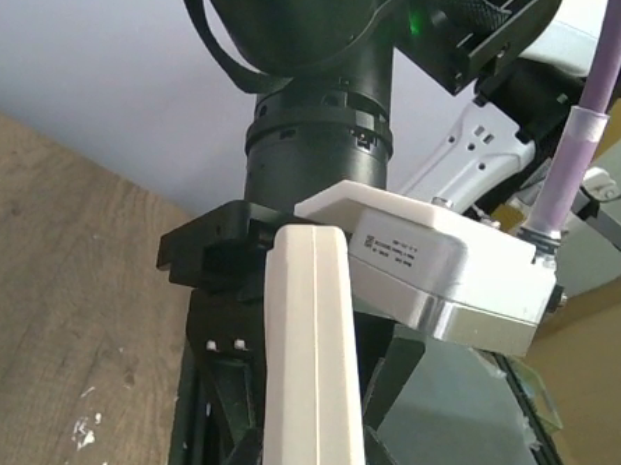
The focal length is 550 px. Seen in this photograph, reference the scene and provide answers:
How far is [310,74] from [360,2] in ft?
0.110

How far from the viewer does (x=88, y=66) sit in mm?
678

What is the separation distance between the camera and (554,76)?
0.425 metres

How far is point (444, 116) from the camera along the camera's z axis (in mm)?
760

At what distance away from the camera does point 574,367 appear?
3.209m

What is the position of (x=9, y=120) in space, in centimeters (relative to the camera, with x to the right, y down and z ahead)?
(-35.3, -13.1, 63.9)

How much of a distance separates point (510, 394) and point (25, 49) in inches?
34.04

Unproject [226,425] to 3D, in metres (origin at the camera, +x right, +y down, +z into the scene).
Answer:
(-0.031, 0.071, 0.197)

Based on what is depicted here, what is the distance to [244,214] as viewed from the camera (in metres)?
0.168

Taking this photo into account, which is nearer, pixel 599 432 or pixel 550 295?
pixel 550 295

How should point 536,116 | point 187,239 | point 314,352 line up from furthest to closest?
1. point 536,116
2. point 187,239
3. point 314,352

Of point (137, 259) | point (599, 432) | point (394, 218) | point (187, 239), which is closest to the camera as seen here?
point (394, 218)

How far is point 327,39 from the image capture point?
0.593 ft

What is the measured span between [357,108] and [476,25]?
0.182 feet

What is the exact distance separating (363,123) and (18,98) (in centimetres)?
62.9

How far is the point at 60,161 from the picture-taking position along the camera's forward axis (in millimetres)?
640

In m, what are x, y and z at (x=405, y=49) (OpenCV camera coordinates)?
(0.042, -0.081, 0.246)

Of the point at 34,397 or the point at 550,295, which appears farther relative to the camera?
the point at 34,397

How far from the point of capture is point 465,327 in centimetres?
12.7

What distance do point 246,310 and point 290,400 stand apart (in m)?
0.121

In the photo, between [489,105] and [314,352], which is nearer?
[314,352]

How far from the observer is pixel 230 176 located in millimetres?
773

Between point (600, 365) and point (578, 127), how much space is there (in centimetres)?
343.0
